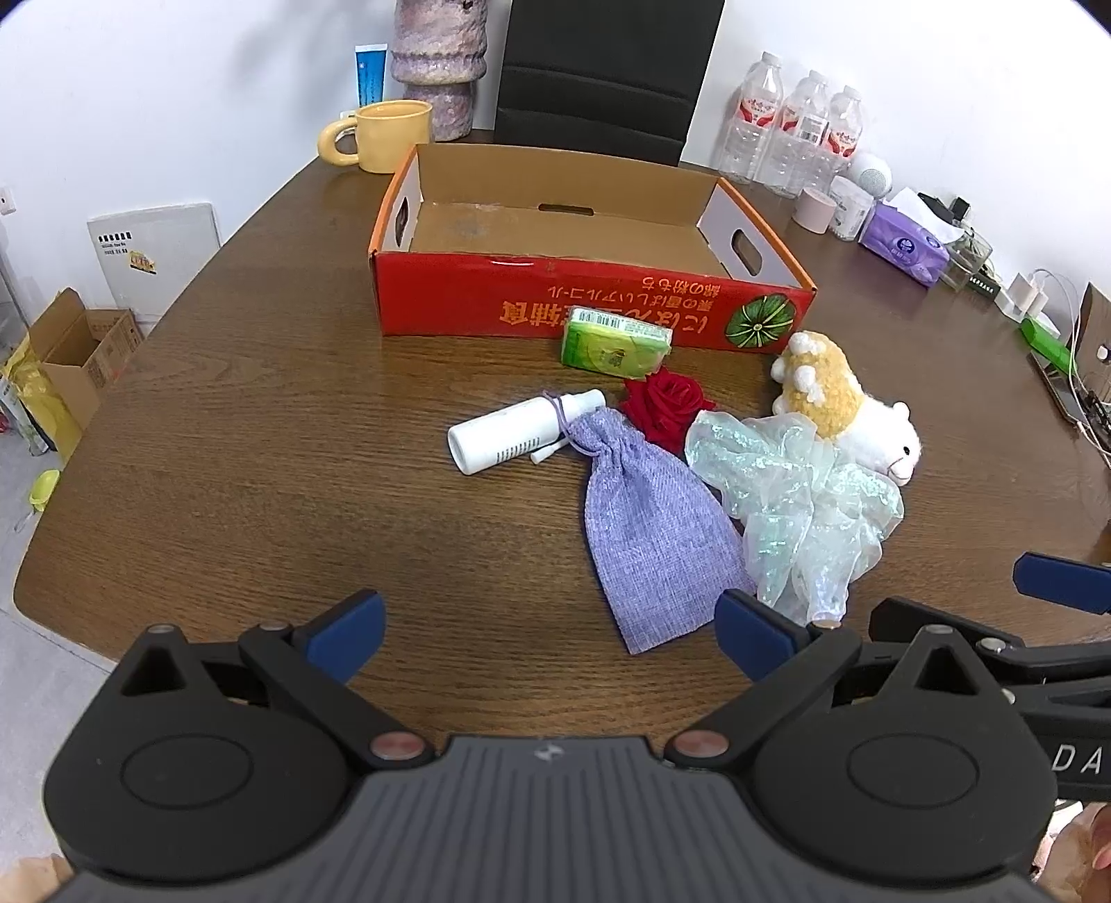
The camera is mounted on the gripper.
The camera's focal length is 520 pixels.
**From the camera, how far is the red cardboard box at (491,239)?
1. 45.4 centimeters
2. 8.9 centimeters
3. 26.4 centimeters
4. 15.4 centimeters**
1

**As seen in the photo, which lies farther from the camera: the red rose at (661,406) or the purple pouch at (908,246)?
1. the purple pouch
2. the red rose**
1

**Please, the length of the green packet at (603,343)?
1. 6.6 centimeters
2. 3.5 centimeters**
1

